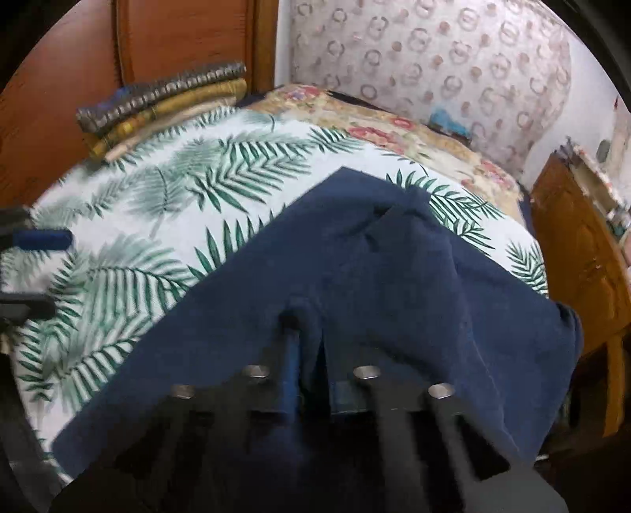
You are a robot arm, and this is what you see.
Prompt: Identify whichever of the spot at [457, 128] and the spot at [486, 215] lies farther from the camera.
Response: spot at [457, 128]

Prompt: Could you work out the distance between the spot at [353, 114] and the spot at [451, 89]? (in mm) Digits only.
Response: 988

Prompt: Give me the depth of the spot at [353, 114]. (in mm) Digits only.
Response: 1052

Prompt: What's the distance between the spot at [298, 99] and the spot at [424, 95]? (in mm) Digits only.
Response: 1058

